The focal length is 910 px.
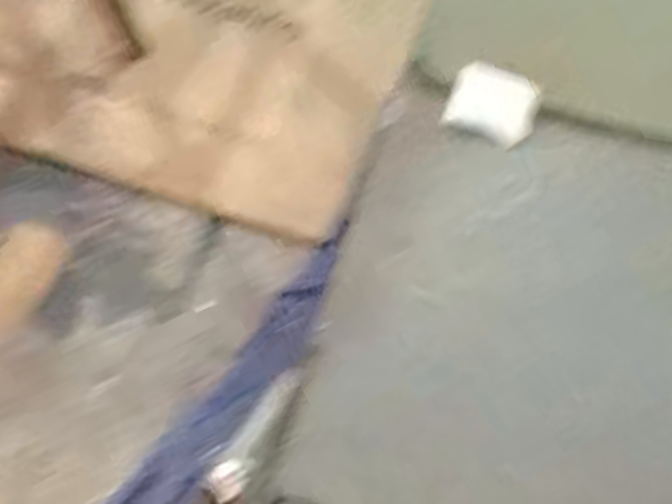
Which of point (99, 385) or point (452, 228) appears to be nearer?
point (452, 228)

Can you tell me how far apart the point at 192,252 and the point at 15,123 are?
400 millimetres

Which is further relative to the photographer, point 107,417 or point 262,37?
point 262,37

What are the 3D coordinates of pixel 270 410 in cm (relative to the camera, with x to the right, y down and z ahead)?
(-7.7, 18.8, 108.2)

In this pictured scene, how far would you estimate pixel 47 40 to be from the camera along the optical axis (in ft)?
5.456

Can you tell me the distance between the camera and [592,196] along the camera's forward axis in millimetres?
1162

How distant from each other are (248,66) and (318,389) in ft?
2.286

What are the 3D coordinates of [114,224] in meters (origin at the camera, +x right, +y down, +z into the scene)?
(-0.360, -0.045, 1.498)

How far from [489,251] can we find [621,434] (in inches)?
10.84

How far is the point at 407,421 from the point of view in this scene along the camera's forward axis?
1065 millimetres

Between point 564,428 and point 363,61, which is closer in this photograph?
point 564,428

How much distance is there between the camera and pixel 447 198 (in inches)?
46.36

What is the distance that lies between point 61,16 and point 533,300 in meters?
1.034

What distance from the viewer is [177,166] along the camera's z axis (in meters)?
1.517

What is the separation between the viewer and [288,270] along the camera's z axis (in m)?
1.404

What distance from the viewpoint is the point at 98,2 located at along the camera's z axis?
1.644 metres

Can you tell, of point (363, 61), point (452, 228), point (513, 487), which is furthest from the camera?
point (363, 61)

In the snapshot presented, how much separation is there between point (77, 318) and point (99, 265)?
9.4 cm

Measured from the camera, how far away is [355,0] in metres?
1.561

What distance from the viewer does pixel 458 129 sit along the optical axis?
1.204m

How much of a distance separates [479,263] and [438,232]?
6.8cm

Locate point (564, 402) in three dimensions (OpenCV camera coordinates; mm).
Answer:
(264, 175, 1047)

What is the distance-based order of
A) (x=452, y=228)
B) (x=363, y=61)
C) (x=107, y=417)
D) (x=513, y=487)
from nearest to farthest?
(x=513, y=487)
(x=452, y=228)
(x=107, y=417)
(x=363, y=61)
